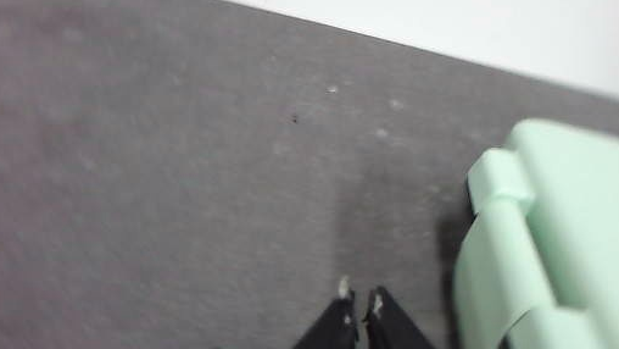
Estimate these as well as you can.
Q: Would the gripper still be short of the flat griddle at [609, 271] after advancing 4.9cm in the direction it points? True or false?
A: true
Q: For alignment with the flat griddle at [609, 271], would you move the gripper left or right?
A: right
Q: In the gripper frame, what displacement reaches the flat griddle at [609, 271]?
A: right 10.1cm, down 4.6cm, forward 8.6cm
